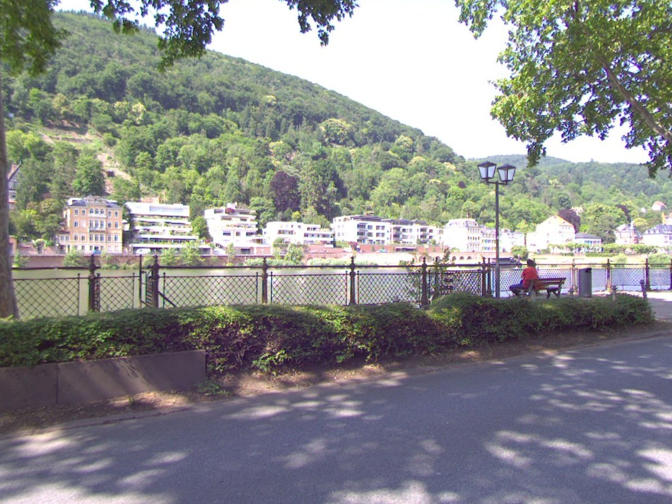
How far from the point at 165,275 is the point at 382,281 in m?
5.28

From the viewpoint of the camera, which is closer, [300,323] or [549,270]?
[300,323]

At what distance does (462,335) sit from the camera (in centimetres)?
789

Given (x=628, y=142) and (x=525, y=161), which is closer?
(x=525, y=161)

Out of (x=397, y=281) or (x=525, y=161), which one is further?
(x=525, y=161)

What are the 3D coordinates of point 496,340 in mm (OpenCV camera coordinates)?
(2578, 1365, 8440)

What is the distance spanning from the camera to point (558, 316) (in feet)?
30.6

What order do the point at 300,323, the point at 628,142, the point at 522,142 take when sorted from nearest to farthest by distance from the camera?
the point at 300,323 → the point at 522,142 → the point at 628,142

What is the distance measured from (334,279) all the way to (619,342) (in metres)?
5.61

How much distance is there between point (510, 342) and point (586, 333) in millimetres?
1958

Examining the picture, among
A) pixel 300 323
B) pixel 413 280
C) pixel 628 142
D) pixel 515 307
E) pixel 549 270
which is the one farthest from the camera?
pixel 628 142

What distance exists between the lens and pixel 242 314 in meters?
5.98

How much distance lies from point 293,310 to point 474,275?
372 inches

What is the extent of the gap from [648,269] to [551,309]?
16494 mm

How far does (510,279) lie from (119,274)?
11284 mm

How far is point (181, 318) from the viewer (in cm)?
556

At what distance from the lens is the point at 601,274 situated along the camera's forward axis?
858 inches

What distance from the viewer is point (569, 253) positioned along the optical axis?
20.4m

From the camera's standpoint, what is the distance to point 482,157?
45.8 feet

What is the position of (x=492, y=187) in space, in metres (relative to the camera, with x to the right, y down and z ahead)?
(4.22, -1.69, 14.08)

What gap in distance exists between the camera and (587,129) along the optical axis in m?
26.8

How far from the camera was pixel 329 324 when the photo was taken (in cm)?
655

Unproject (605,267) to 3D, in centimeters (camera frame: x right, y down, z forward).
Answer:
(1113, 60, 2190)
